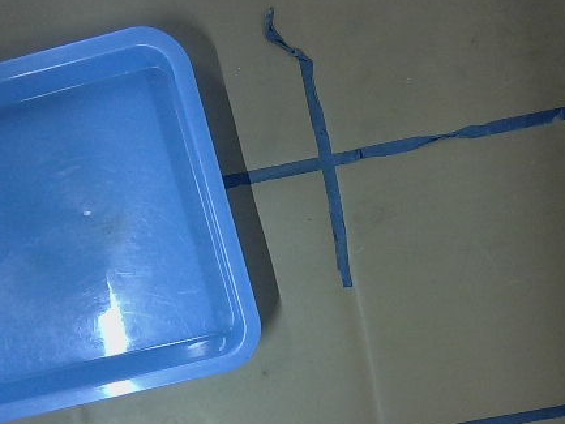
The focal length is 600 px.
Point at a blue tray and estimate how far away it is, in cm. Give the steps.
Location: (65, 272)
Edge pixels: (1, 63), (78, 404)
Span in the image = sqrt((78 - 1)^2 + (404 - 63)^2) = 350 px
Physical span ≈ 26.5 cm
Distance = focal length * physical span / span in the image = 600 * 26.5 / 350 = 45.4 cm
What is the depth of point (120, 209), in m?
0.477
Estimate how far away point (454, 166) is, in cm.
46.2
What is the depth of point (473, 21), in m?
0.443
